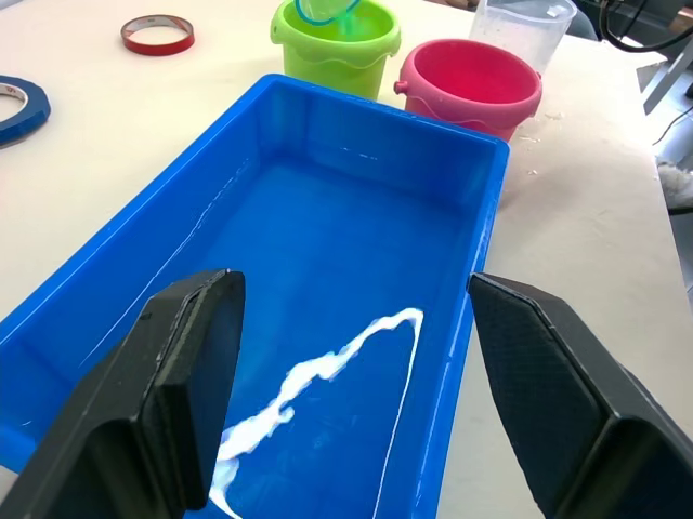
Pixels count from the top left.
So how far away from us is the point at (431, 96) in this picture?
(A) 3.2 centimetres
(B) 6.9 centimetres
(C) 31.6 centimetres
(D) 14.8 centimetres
(C) 31.6 centimetres
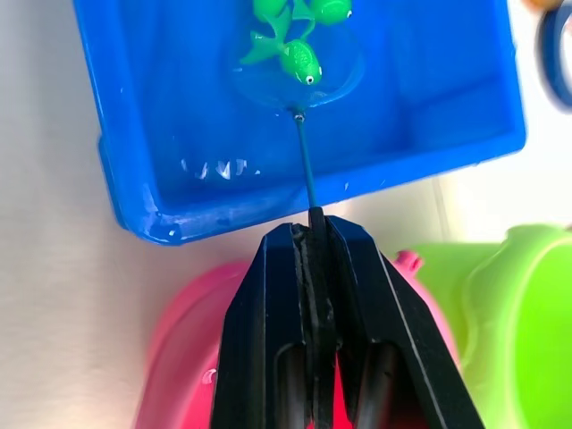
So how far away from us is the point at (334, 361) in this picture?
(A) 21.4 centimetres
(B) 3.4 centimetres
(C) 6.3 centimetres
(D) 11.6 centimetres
(C) 6.3 centimetres
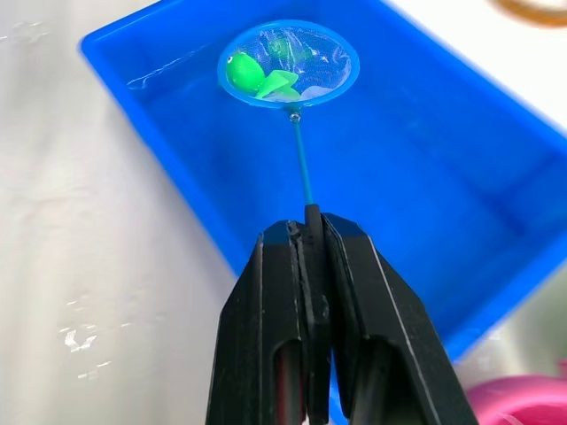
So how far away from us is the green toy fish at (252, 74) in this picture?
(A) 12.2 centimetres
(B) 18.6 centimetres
(B) 18.6 centimetres
